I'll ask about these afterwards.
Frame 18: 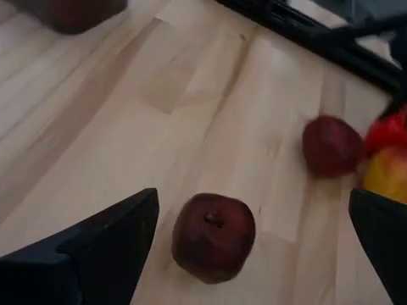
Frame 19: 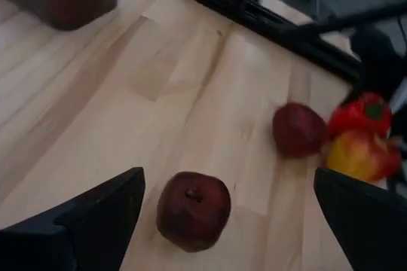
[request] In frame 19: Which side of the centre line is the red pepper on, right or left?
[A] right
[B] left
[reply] [A] right
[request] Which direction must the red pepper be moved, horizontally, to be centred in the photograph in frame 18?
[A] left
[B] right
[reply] [A] left
